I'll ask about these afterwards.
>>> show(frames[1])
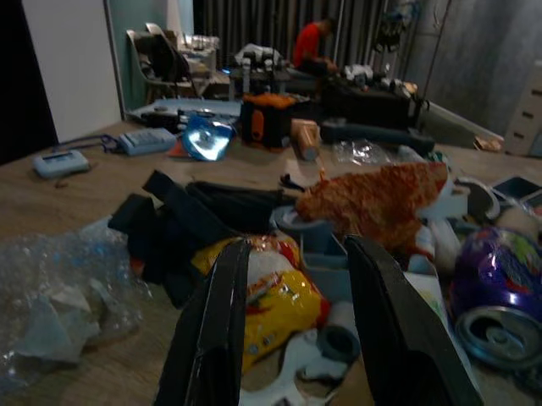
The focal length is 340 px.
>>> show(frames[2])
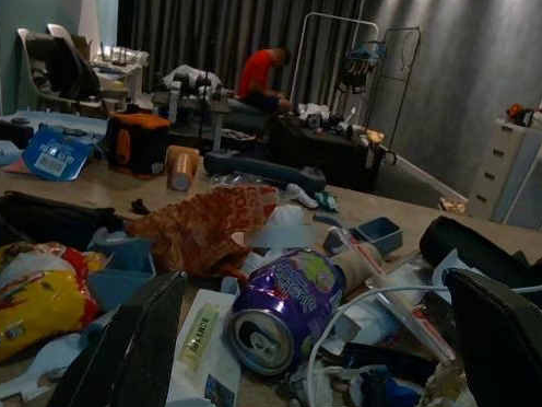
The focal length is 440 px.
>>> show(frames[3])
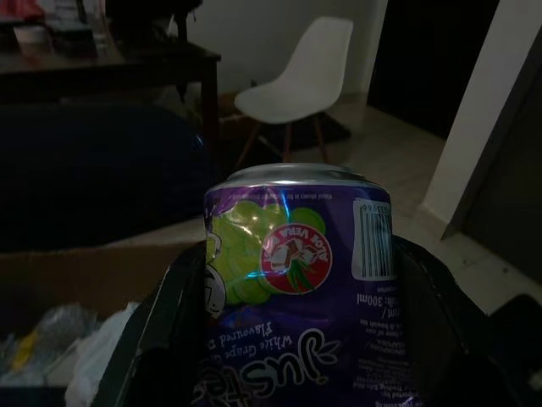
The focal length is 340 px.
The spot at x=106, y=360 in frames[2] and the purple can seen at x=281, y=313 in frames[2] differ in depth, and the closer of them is the spot at x=106, y=360 in frames[2].
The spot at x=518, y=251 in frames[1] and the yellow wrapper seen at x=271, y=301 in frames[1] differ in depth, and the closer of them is the yellow wrapper seen at x=271, y=301 in frames[1].
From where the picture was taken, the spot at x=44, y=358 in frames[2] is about 11.6 in away.
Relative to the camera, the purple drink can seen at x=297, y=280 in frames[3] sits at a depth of 3.2 in.
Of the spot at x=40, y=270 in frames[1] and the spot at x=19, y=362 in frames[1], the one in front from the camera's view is the spot at x=19, y=362 in frames[1].
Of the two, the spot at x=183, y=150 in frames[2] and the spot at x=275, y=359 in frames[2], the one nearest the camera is the spot at x=275, y=359 in frames[2].
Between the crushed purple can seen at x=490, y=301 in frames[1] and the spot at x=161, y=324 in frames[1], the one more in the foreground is the crushed purple can seen at x=490, y=301 in frames[1].
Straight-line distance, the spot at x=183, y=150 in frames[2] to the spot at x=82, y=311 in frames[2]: 18.4 in.
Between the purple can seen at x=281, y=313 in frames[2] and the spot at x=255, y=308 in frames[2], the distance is 0.7 in.
